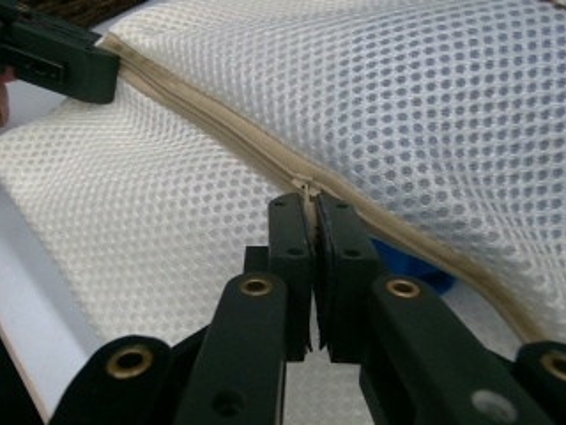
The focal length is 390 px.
What is the depth value of the spot at pixel (62, 140) in m?
0.155 m
Guess how far the spot at pixel (398, 94) is from the lens. Measure in m.
0.104 m
What's the camera depth reading for the spot at pixel (243, 282) in m?
0.072 m
Give me the range from the camera to the spot at pixel (183, 310). Measure in m.
0.111 m
Range to the spot at pixel (494, 314) in m?
0.106 m
please estimate depth for the spot at pixel (368, 84)
Measure in m.
0.106 m
